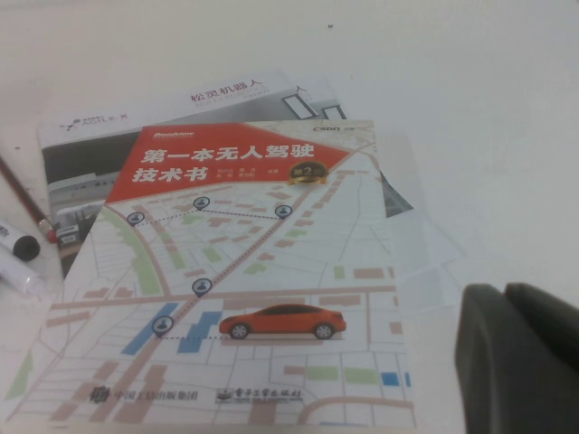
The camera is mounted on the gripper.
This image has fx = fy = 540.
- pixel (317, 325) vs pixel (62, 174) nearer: Pixel (317, 325).
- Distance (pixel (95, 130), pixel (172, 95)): 81 mm.
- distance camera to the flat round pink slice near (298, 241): Not in frame.
